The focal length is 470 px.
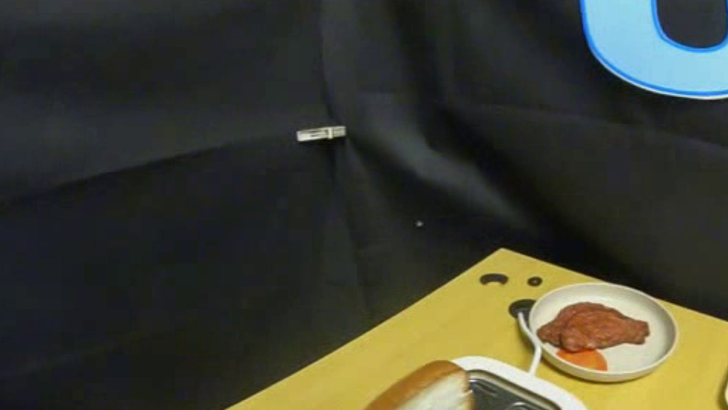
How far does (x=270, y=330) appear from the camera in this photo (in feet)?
3.04

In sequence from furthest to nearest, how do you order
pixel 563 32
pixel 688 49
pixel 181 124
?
pixel 181 124 → pixel 563 32 → pixel 688 49

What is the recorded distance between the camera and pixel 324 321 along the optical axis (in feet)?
3.30

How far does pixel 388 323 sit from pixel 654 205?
466mm

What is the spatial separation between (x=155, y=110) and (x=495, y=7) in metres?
0.59

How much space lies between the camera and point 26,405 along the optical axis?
60.5 centimetres

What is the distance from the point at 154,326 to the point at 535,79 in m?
0.82

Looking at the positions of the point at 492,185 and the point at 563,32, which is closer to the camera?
the point at 563,32

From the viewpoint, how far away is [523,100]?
0.73 metres

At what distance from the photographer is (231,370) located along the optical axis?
87.6 cm

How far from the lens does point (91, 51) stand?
2.018 ft

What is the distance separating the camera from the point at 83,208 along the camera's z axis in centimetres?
66.1

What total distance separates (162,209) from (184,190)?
54mm

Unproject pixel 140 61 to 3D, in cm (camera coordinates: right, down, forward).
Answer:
(-36.7, -27.5, 67.1)

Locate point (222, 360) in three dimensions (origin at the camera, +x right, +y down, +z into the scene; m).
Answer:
(-0.291, 0.353, 0.864)

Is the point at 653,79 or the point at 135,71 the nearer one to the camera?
the point at 653,79

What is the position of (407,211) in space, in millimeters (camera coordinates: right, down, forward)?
(92, 15, 986)

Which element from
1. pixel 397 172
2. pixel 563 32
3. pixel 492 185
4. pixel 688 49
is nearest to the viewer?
pixel 688 49

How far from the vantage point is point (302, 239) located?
37.02 inches

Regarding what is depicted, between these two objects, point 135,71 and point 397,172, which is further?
point 397,172

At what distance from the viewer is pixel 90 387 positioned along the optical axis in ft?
2.27

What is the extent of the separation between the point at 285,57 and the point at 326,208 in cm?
35.9

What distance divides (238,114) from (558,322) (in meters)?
0.66
